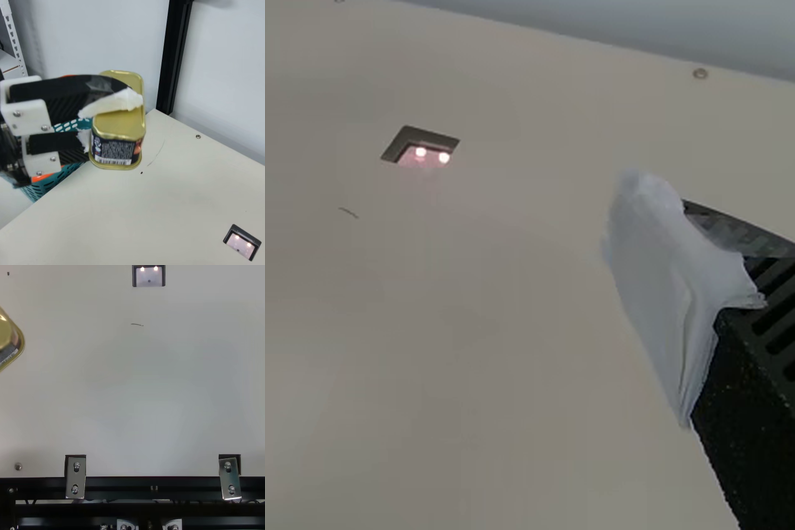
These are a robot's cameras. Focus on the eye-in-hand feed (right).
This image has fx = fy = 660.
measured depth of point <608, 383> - 0.48 meters
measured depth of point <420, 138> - 0.62 meters
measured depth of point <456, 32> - 0.73 meters
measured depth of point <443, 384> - 0.48 meters
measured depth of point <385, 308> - 0.51 meters
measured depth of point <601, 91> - 0.66 meters
